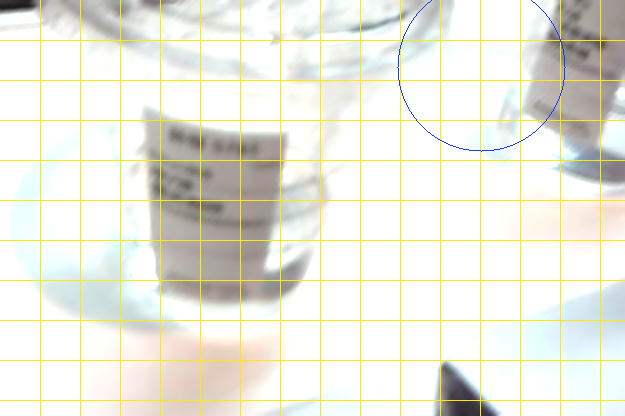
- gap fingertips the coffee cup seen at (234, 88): 6.0 cm.
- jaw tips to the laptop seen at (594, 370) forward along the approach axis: 6.2 cm.
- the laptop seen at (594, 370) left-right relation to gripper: Right.
